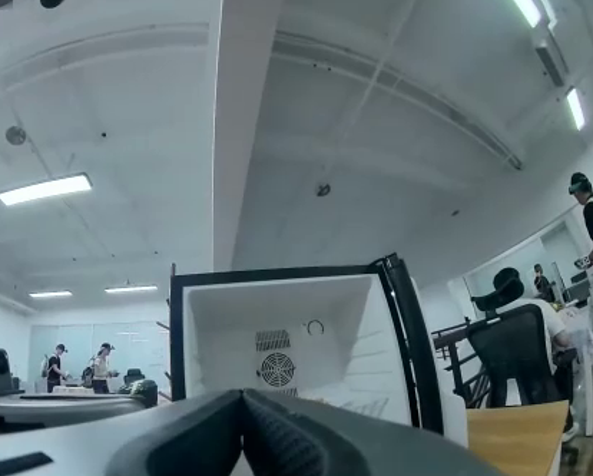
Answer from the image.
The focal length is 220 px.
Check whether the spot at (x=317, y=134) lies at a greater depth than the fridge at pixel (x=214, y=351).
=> yes
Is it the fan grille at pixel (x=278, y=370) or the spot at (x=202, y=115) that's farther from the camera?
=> the spot at (x=202, y=115)
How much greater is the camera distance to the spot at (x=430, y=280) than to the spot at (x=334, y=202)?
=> 1.77 m
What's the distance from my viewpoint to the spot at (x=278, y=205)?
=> 3.28 m
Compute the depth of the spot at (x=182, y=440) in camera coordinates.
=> 0.04 m
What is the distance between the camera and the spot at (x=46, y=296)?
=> 3.08 m
